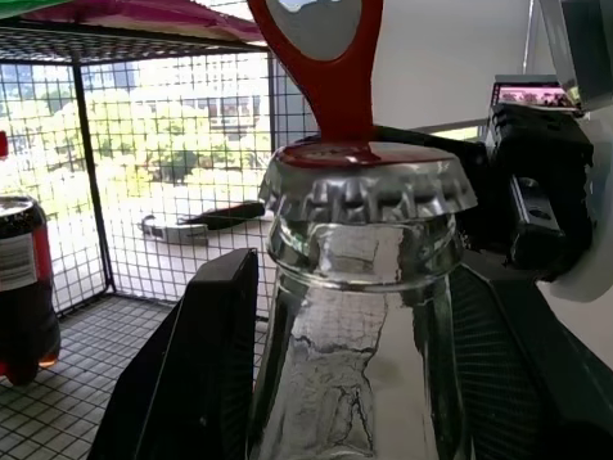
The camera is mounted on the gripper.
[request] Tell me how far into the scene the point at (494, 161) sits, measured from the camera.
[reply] Roughly 15.2cm from the viewpoint.
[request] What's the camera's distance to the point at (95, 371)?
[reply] Approximately 33.0cm.
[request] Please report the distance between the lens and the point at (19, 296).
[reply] 29.5cm from the camera.
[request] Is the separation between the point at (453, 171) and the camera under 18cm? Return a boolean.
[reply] true
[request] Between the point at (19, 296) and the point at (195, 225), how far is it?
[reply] Around 31.9cm, point to point.
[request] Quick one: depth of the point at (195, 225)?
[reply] Somewhere near 60.9cm.
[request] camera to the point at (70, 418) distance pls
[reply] It's roughly 28.3cm from the lens.
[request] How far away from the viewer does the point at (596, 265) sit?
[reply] Somewhere near 14.6cm.
